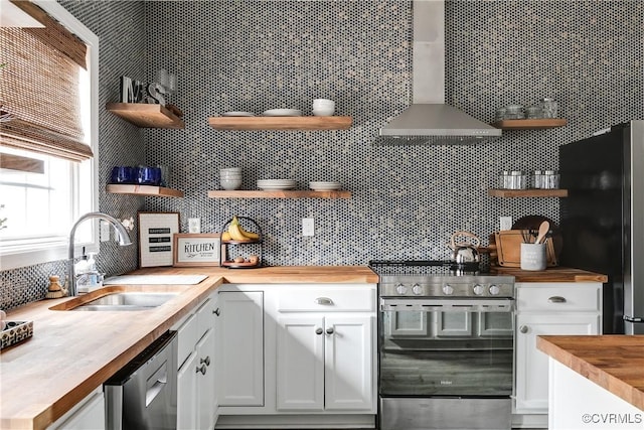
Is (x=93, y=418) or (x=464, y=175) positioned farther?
(x=464, y=175)

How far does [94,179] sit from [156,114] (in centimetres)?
52

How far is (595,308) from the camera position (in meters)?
2.91

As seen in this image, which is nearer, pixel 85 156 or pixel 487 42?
pixel 85 156

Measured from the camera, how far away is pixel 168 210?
346 cm

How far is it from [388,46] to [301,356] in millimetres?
2133

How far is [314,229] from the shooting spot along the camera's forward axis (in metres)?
3.48

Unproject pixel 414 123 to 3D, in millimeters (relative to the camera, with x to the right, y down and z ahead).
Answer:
(567, -564, 3111)

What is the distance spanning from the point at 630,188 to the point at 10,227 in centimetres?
302

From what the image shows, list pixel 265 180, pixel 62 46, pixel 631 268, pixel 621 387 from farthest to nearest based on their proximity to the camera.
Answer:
1. pixel 265 180
2. pixel 631 268
3. pixel 62 46
4. pixel 621 387

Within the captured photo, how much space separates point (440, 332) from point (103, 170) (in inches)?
80.1

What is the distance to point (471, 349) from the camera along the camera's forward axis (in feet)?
9.24

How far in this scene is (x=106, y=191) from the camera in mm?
2752

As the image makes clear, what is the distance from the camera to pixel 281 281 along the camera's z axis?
112 inches

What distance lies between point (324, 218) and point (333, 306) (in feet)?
2.63

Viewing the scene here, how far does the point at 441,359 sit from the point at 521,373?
502mm

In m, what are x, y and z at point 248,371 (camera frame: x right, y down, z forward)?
(-0.42, 0.89, 2.88)

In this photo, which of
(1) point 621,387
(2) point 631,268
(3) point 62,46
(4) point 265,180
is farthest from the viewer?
(4) point 265,180

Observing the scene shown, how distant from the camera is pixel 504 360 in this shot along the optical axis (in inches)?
112

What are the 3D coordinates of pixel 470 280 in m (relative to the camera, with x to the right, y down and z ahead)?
(0.83, 0.36, 2.82)

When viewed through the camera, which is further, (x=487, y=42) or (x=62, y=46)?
(x=487, y=42)

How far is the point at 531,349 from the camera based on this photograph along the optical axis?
289 centimetres

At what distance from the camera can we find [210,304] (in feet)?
8.63
